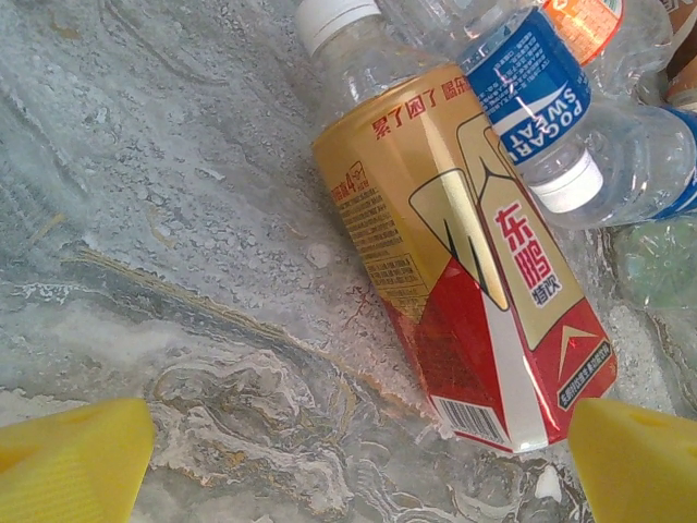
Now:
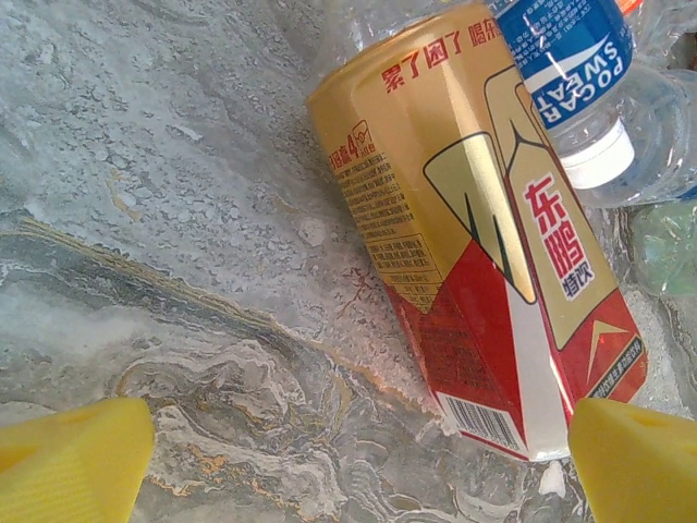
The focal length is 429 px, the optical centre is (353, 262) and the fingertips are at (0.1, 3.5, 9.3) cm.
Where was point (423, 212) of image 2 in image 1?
[410, 235]
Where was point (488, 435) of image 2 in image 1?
[477, 432]
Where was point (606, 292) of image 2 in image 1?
[573, 301]
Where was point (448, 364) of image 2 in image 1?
[439, 368]
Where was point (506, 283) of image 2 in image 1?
[483, 294]
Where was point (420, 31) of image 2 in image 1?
[402, 90]
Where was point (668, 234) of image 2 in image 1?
[647, 252]
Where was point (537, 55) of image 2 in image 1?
[507, 100]
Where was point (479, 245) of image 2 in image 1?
[458, 262]
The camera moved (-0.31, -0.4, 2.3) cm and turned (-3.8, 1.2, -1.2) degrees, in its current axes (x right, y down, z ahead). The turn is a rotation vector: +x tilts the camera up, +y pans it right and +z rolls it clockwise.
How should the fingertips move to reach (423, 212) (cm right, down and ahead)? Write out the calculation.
In image 1: (410, 235)
Lens distortion: small
Corrected for the turn = (410, 235) rotated by (3.8, -1.2, 1.2) degrees = (402, 207)
Shift in x = 402 - 423 = -21 px
Pixels from centre = 402 - 353 = 49 px
Depth = (focal length × move right - pixels from centre × move ahead) / shift = (429 × (-0.31) - 49 × 2.3) / (-21) = (-132.99 - 112.7) / (-21) = -245.69 / (-21) = 11.7 cm
Right of the camera = (x - centre x) × depth / focal length = (423 - 353) × 11.7 / 429 = 1.9 cm
Down from the camera = (y - centre y) × depth / focal length = (212 - 262) × 11.7 / 429 = -1.4 cm
From the fingertips = (right, down, depth) - fingertips = (1.9, -1.4, 11.7) - (0.1, 3.5, 9.3) = (1.8, -4.9, 2.4) cm
Between the fingers? no
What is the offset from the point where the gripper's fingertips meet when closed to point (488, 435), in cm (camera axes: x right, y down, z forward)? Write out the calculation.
In image 1: (477, 432)
Lens distortion: small
Corrected for the turn = (477, 432) rotated by (3.8, -1.2, 1.2) degrees = (461, 401)
Shift in y = 401 - 435 = -34 px
Pixels from centre = 401 - 262 = 139 px
Depth = (focal length × move down - pixels from centre × move ahead) / shift = (429 × (-0.4) - 139 × 2.3) / (-34) = (-171.6 - 319.7) / (-34) = -491.3 / (-34) = 14.5 cm
Right of the camera = (x - centre x) × depth / focal length = (488 - 353) × 14.5 / 429 = 4.6 cm
Down from the camera = (y - centre y) × depth / focal length = (435 - 262) × 14.5 / 429 = 5.8 cm
From the fingertips = (right, down, depth) - fingertips = (4.6, 5.8, 14.5) - (0.1, 3.5, 9.3) = (4.5, 2.3, 5.2) cm
Between the fingers? no
